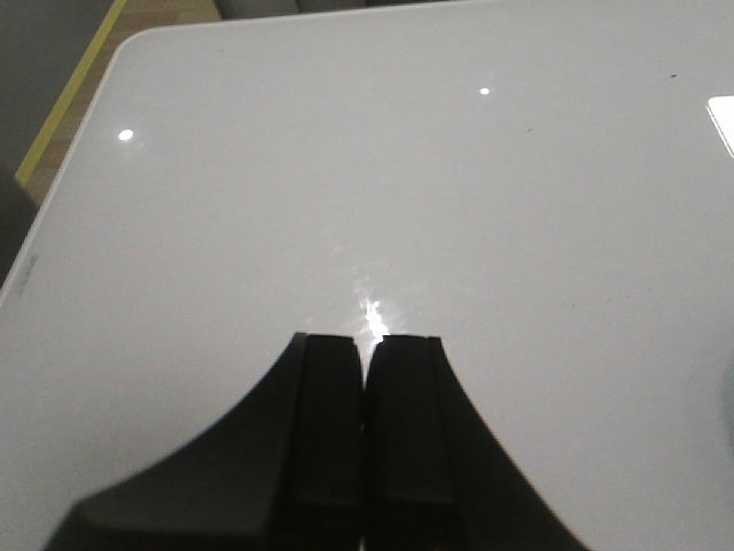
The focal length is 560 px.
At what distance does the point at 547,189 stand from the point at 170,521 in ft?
1.549

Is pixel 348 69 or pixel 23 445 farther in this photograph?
pixel 348 69

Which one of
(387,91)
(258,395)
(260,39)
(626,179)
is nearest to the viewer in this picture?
(258,395)

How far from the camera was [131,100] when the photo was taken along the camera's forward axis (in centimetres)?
63.2

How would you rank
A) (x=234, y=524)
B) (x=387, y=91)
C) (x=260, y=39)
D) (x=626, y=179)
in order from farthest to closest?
(x=260, y=39)
(x=387, y=91)
(x=626, y=179)
(x=234, y=524)

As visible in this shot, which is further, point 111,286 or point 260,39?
point 260,39

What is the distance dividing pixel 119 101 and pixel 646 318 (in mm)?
571

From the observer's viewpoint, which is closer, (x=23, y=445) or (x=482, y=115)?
(x=23, y=445)

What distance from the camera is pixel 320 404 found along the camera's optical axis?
0.300 ft

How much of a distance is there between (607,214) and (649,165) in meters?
0.071

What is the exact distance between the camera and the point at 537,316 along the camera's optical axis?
41.8 centimetres

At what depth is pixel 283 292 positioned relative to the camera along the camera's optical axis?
45.4 cm

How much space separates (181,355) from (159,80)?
36.4 cm

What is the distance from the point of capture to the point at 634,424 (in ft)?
1.193

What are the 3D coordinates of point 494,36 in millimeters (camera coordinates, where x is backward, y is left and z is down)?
(-636, -143, -240)

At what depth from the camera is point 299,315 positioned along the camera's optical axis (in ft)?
1.442

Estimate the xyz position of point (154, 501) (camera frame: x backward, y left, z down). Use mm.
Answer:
(-64, 24, 28)

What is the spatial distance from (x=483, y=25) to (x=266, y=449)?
25.87 inches

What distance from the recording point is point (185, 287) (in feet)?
1.536

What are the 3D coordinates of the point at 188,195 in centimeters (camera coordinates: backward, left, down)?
(-53.3, 16.9, -5.1)

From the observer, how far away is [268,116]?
1.944 ft

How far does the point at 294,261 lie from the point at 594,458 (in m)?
0.265

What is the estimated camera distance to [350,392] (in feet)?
0.313
